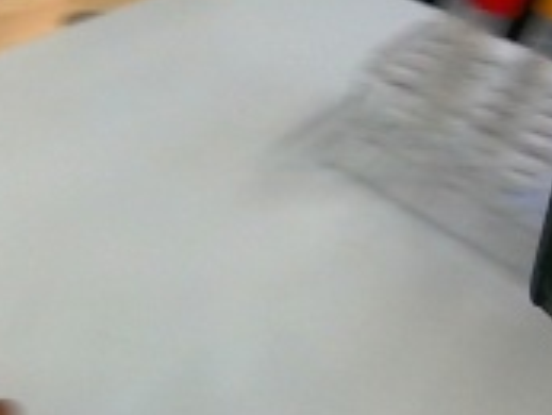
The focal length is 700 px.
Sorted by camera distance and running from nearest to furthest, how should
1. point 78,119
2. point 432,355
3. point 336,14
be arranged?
1. point 432,355
2. point 78,119
3. point 336,14

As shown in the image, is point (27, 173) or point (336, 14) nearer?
point (27, 173)

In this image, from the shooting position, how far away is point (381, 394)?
0.30 m

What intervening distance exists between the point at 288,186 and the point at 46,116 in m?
0.14

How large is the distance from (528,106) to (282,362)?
18.9 cm

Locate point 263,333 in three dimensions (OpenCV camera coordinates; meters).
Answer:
(-0.007, 0.054, 0.309)

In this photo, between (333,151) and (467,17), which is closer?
(467,17)

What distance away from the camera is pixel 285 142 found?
42.1cm

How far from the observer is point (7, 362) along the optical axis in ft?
0.85

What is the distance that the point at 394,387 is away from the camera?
1.013ft

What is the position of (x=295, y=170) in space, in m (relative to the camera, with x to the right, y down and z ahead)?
(0.009, -0.021, 0.402)

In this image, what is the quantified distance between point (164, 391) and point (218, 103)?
0.691ft

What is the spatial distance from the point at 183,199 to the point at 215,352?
0.09 metres

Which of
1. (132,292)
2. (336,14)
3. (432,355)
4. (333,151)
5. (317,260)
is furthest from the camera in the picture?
(336,14)

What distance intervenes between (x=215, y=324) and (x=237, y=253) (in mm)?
46

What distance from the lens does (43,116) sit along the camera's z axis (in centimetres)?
37.8

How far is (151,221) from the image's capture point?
13.37 inches

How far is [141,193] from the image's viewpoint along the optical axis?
35.3cm

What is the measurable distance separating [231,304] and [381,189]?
13.2 centimetres

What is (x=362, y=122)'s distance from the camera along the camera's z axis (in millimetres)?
394

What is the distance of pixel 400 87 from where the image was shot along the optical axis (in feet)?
1.21

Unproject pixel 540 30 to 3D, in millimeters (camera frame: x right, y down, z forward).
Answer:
(132, -91, 375)

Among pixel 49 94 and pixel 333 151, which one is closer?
pixel 49 94
